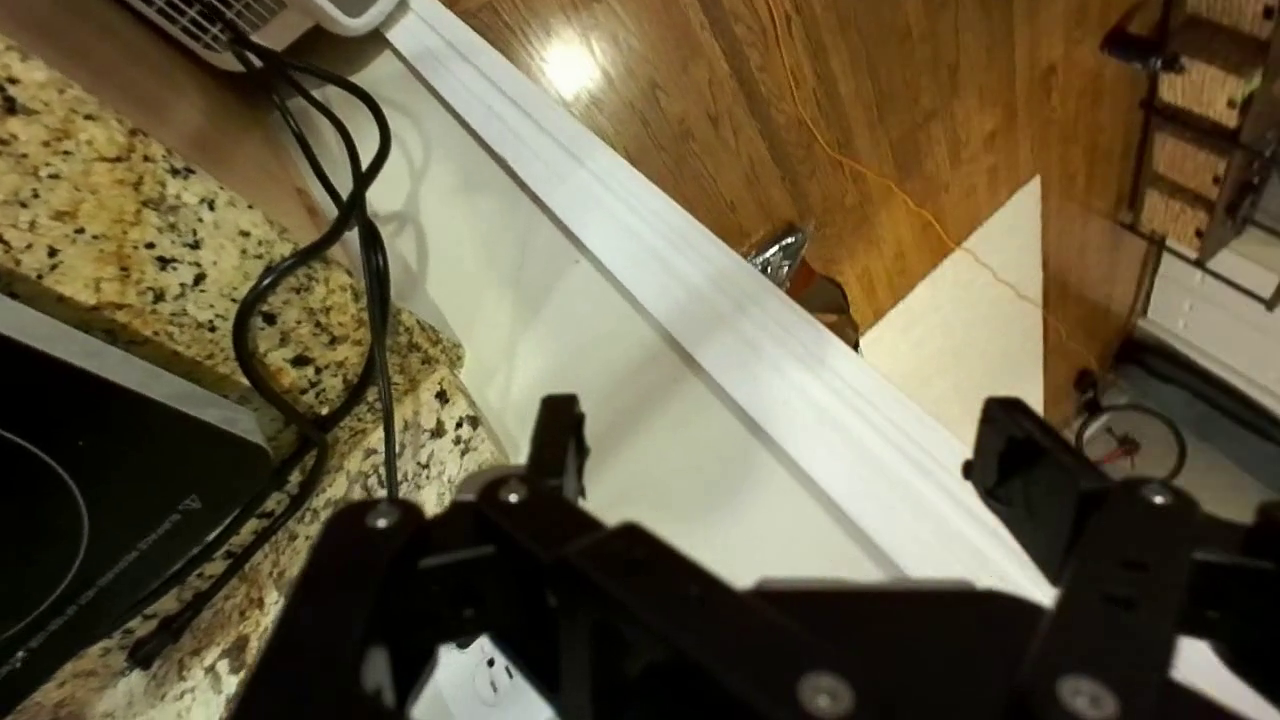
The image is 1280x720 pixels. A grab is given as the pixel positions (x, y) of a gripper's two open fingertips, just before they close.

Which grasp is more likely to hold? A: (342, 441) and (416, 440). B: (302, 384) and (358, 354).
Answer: A

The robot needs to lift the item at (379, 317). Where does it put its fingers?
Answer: [[360, 429], [409, 425]]

